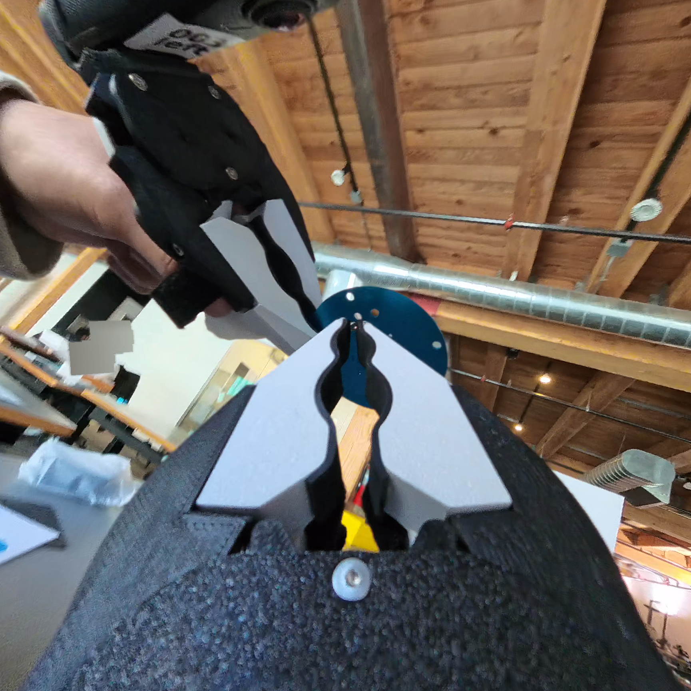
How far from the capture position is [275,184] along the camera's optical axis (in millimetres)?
185

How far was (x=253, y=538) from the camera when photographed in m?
0.058

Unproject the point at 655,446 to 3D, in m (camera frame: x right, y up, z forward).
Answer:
(4.486, -1.461, 4.427)

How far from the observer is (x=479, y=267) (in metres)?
3.337

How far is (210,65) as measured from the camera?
287.8 cm

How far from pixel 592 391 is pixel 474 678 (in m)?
4.740

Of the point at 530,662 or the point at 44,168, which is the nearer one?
the point at 530,662

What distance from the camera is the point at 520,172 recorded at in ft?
6.839

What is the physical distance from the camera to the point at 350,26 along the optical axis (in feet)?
6.067

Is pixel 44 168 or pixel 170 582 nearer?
pixel 170 582

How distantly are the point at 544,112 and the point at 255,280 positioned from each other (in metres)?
2.324

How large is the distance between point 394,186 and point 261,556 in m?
2.926

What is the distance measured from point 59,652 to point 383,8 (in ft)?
9.113

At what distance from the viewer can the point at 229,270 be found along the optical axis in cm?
14.6

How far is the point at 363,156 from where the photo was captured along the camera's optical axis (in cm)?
292.5

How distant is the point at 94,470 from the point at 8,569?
270mm

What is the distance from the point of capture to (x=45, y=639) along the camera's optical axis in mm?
294

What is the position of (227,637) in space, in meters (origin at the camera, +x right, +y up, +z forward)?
(-0.016, -0.040, 0.043)

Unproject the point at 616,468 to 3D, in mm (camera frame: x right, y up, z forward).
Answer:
(3268, -1474, 3690)

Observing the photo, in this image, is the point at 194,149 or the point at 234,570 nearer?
the point at 234,570

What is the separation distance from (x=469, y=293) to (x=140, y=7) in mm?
2915
